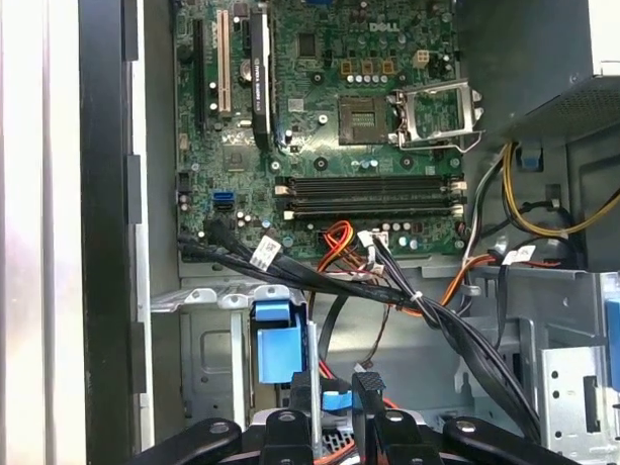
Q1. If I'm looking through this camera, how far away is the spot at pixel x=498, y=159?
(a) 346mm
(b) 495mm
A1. a

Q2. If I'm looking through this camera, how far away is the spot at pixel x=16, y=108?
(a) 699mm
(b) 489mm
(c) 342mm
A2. c

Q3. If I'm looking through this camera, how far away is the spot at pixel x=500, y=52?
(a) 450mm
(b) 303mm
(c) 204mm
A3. b

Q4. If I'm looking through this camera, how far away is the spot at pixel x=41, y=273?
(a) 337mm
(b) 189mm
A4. a

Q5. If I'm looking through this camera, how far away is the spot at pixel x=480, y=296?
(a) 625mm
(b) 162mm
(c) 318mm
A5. c

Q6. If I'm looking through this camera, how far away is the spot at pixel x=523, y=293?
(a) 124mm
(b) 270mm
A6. b

